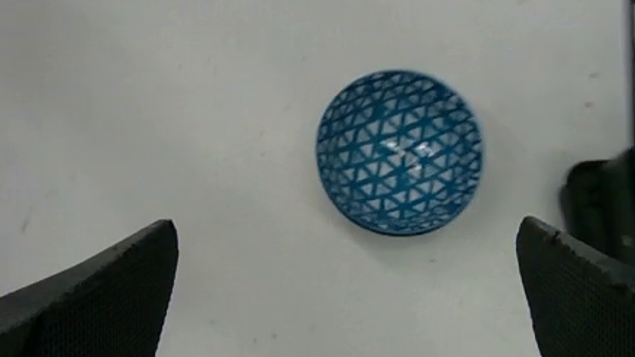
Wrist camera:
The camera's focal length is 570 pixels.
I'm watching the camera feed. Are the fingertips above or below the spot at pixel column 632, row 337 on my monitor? above
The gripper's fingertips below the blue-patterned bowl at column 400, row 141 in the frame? yes
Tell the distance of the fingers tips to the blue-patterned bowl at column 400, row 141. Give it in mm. 299 mm
